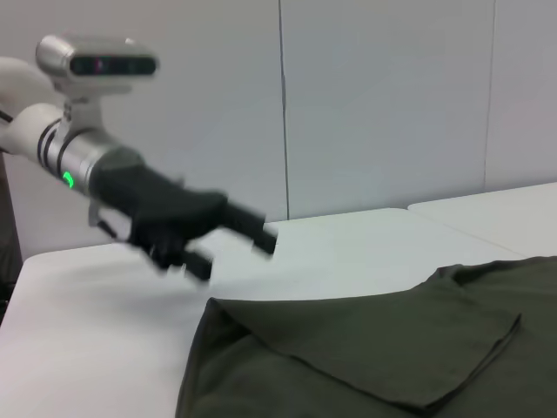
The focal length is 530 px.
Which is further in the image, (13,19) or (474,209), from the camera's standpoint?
(474,209)

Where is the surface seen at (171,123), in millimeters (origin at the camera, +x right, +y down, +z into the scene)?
(-168, -130, 791)

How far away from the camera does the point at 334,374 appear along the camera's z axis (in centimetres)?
42.4

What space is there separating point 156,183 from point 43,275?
0.994ft

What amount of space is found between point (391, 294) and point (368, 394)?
0.582 ft

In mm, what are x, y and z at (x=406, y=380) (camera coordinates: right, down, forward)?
(95, 133, 414)

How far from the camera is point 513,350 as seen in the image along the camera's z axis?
1.483ft

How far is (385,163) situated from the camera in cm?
93.5

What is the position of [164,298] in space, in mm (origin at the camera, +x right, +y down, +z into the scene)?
(-135, 100, 597)

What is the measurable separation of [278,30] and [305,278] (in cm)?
39.7

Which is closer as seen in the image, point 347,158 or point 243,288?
point 243,288

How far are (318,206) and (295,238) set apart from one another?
0.137m

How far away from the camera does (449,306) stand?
0.534 meters

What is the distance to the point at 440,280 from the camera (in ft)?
1.933

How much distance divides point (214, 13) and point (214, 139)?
0.183m

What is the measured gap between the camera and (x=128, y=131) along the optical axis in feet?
2.535

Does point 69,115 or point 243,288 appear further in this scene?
point 243,288

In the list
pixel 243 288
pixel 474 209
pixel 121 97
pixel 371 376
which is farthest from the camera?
pixel 474 209

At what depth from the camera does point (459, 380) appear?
0.412 metres

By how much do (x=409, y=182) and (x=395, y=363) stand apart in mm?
572

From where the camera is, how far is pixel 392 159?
93.9cm

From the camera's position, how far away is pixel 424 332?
0.484 metres

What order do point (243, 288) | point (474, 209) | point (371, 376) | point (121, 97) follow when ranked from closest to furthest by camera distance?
point (371, 376) → point (243, 288) → point (121, 97) → point (474, 209)
